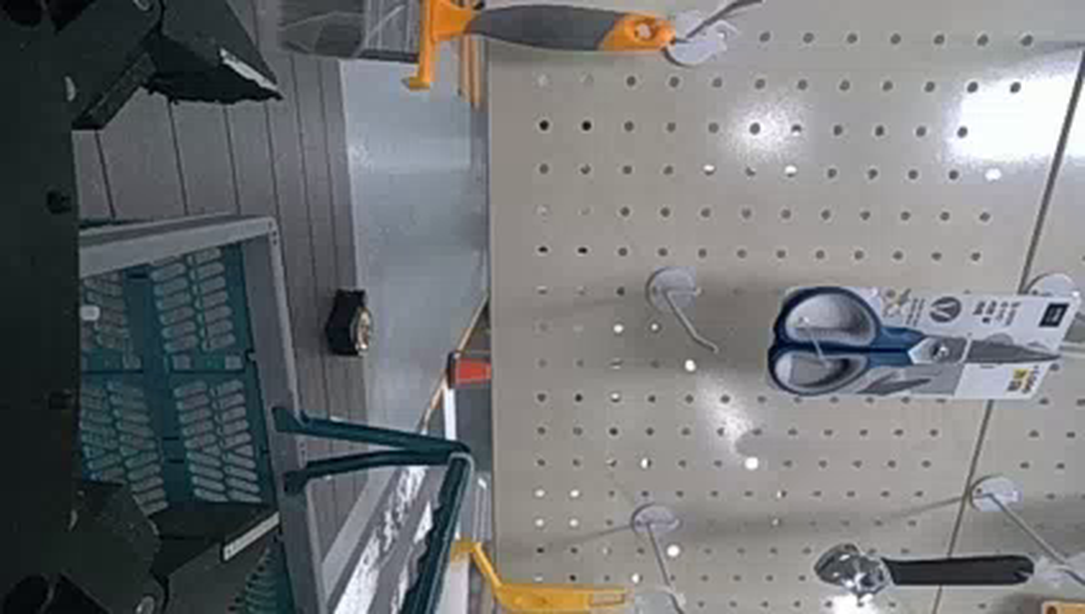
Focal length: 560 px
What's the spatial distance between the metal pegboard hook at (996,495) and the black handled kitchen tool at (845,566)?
approx. 19.6 cm
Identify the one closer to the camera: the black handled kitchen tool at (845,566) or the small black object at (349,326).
the black handled kitchen tool
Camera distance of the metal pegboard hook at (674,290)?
approx. 41.0 cm
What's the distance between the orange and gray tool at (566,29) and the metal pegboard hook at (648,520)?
approx. 38.0 cm
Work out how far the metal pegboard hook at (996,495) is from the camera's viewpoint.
approx. 46.1 cm
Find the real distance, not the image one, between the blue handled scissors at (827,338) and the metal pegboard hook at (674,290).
approx. 11.3 cm
